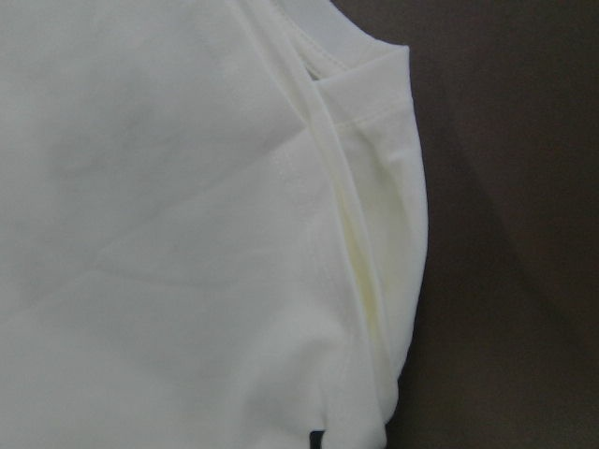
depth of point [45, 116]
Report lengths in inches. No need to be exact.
8 inches
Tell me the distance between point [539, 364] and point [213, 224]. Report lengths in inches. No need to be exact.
6 inches
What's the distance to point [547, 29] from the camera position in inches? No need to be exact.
7 inches
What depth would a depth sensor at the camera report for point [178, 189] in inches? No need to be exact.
7 inches
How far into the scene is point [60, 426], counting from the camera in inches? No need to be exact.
7 inches
